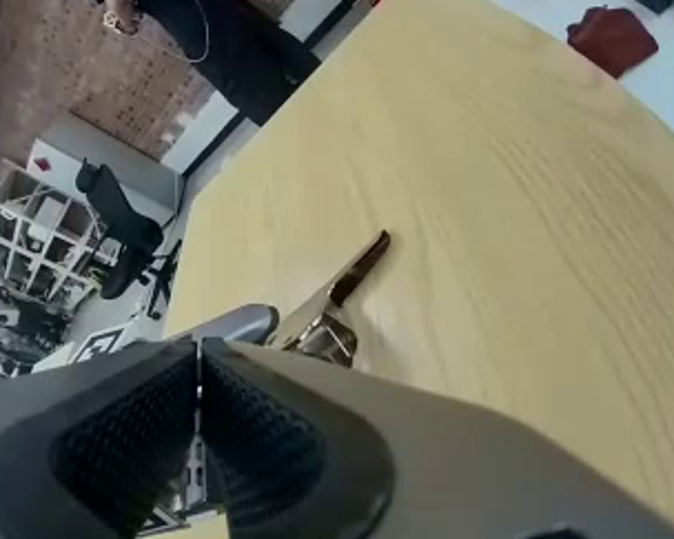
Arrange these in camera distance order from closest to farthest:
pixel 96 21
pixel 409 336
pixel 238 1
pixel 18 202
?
1. pixel 409 336
2. pixel 238 1
3. pixel 96 21
4. pixel 18 202

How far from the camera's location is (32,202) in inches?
109.05

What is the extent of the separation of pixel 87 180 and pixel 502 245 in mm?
2667

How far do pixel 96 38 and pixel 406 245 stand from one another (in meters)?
3.038

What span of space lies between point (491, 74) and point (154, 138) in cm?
330.4

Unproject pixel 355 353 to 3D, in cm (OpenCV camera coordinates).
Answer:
(1.6, 6.5, 28.1)

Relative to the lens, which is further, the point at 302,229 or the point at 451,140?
the point at 302,229

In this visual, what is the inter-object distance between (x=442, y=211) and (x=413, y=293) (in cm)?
6.5

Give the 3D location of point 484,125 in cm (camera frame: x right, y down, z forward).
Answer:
(12.5, -10.6, 26.5)

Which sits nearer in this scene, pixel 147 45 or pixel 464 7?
pixel 464 7

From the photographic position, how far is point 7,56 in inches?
62.23

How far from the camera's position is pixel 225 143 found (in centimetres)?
289.8

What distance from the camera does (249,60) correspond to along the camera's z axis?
4.157 ft

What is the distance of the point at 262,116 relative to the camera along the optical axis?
148.7 cm

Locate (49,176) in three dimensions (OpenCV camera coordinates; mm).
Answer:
(-2643, -757, 2279)

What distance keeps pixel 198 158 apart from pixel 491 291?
3375 millimetres

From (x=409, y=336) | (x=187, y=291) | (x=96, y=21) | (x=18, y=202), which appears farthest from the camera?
(x=18, y=202)

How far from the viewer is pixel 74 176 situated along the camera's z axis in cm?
234.2

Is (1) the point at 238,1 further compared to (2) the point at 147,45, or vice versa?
(2) the point at 147,45

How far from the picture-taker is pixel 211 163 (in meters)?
2.937

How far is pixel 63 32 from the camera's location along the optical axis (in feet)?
5.343

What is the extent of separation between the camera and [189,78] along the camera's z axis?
2325mm

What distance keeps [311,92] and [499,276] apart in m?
0.414
